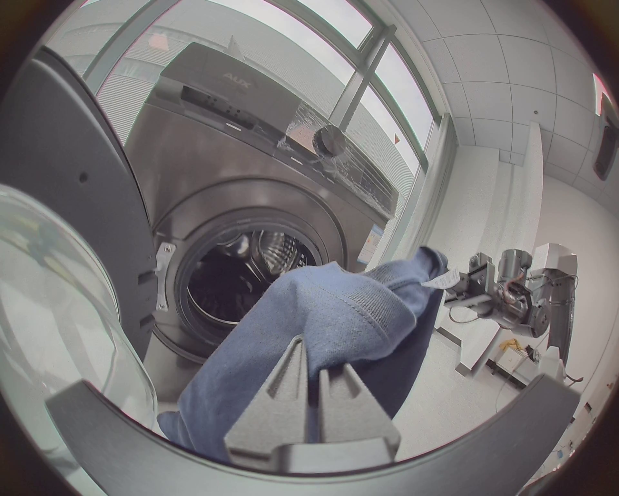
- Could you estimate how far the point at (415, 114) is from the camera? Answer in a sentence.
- The camera sees the point at (415, 114) at a depth of 1444 mm.
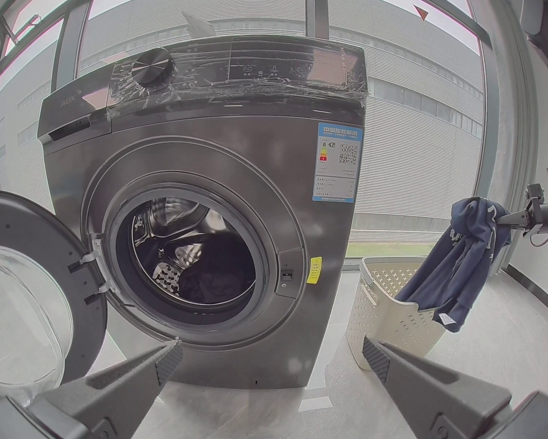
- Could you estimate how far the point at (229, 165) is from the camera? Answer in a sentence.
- The camera sees the point at (229, 165) at a depth of 267 mm.
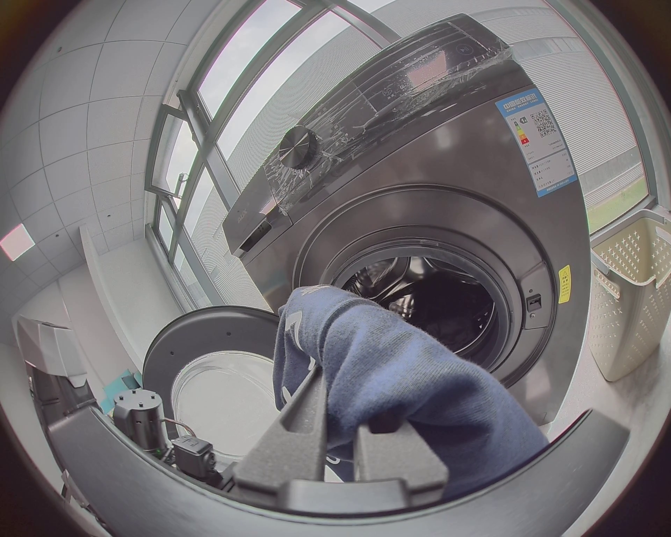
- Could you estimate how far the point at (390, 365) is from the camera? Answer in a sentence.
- The camera sees the point at (390, 365) at a depth of 60 mm.
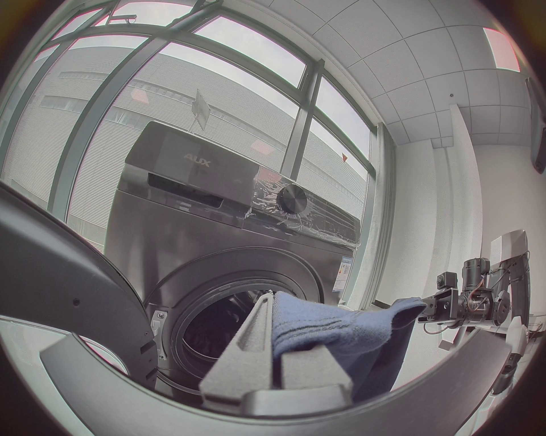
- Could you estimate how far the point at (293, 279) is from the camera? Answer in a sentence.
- The camera sees the point at (293, 279) at a depth of 322 mm.
